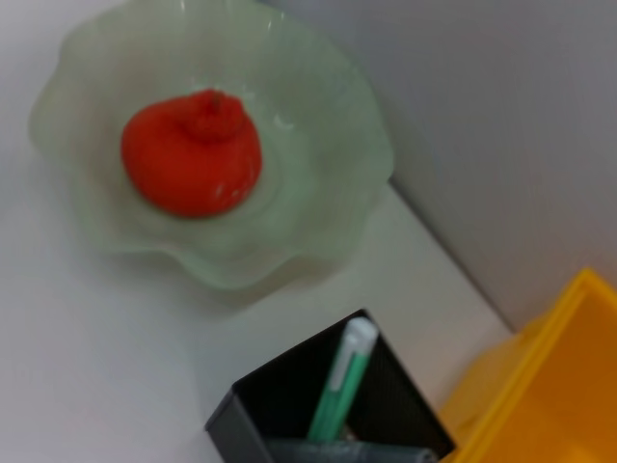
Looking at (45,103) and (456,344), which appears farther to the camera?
(456,344)

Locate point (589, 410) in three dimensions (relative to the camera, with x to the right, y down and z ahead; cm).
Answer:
(17.0, 11.0, 36.5)

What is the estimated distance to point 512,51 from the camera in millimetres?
322

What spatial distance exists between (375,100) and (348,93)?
22 millimetres

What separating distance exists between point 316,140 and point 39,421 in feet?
0.82

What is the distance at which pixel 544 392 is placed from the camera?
0.38 m

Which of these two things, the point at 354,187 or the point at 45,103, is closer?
the point at 45,103

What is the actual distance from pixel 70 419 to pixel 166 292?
8.7 cm

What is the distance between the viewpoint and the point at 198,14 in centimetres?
40.5

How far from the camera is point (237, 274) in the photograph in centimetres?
33.4

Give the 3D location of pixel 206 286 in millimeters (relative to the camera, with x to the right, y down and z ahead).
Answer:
(-68, 34, 369)

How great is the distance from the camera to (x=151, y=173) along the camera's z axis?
0.35 metres

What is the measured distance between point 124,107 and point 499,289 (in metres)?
0.28

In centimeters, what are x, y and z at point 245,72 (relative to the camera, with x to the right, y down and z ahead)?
(-5.1, -11.9, 43.4)

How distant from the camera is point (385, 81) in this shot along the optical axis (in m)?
0.41

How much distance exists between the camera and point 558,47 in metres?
0.30

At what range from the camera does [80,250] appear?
358mm

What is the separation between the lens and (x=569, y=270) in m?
0.35

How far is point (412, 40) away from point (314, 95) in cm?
8.2

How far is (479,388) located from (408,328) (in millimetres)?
74
